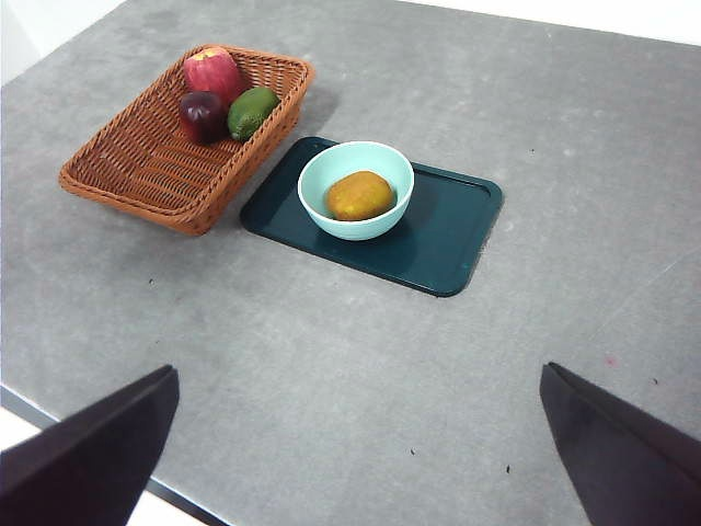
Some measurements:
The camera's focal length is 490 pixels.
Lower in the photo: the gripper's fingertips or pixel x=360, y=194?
In the photo, the gripper's fingertips appear lower than pixel x=360, y=194.
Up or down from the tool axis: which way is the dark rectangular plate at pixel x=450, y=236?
For pointing at the dark rectangular plate at pixel x=450, y=236, the required vertical shift in the gripper frame is down.
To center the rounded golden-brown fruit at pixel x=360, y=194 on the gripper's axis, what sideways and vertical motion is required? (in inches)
The sideways and vertical offset from the gripper's axis to the rounded golden-brown fruit at pixel x=360, y=194 is 0.1 inches right and 1.9 inches down.
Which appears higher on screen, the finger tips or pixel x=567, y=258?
In the 2D image, pixel x=567, y=258 appears higher than the finger tips.
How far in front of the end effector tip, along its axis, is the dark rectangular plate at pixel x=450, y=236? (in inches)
15.5 inches along the approach axis.
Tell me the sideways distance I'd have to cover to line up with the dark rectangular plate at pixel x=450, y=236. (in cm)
9.7 centimeters right to line up with the dark rectangular plate at pixel x=450, y=236.
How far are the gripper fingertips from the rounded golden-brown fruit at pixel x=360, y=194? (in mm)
About 398 millimeters straight-line.
